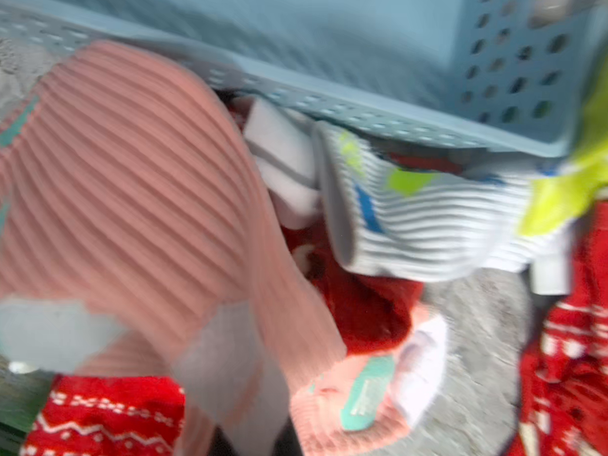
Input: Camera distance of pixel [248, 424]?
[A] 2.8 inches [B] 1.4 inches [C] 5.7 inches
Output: [A] 2.8 inches
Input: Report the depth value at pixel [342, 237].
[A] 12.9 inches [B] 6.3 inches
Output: [B] 6.3 inches
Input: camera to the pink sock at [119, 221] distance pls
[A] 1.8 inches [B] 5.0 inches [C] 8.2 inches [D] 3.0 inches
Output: [D] 3.0 inches
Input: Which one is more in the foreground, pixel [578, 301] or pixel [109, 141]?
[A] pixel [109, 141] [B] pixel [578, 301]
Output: [A] pixel [109, 141]
